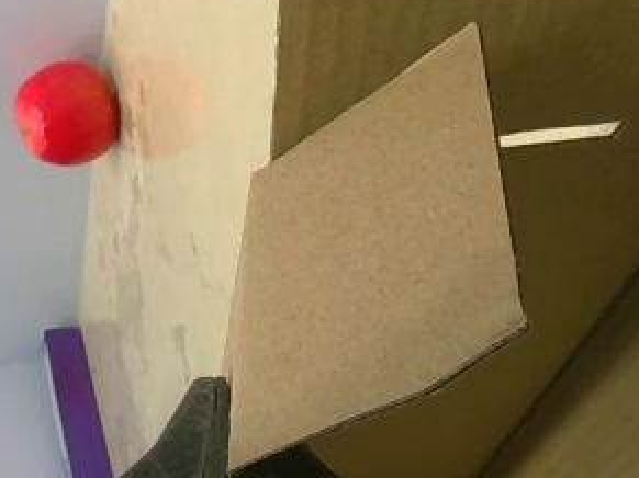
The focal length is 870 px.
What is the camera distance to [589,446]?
0.214 m

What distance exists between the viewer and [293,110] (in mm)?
123

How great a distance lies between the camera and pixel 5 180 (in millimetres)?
735

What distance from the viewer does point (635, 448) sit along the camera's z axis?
20.1 centimetres

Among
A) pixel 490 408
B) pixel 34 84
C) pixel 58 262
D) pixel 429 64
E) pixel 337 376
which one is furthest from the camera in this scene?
pixel 58 262

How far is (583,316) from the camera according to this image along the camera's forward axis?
201 mm

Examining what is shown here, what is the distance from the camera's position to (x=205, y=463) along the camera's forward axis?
10.1cm

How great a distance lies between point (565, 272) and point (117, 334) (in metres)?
0.614

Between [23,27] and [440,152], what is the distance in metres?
0.598

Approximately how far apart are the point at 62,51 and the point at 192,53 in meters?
0.223

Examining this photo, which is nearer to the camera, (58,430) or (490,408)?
(490,408)

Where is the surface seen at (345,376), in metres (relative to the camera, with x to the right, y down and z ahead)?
(0.003, 0.014, 0.090)

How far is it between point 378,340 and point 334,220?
2.3 centimetres

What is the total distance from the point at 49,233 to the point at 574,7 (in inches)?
29.09

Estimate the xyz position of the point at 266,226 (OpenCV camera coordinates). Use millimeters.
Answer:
(-7, -2, 119)

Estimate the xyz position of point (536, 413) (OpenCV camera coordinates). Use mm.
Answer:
(57, 46, 230)

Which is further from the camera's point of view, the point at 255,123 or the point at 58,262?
the point at 58,262

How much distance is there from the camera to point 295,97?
0.399ft

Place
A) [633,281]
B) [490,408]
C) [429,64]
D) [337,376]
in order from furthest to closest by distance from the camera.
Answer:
[490,408] > [633,281] > [429,64] > [337,376]

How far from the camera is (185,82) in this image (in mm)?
500

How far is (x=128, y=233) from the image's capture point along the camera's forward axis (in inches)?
26.35

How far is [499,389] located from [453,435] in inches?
0.82

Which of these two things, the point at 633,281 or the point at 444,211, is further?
the point at 633,281
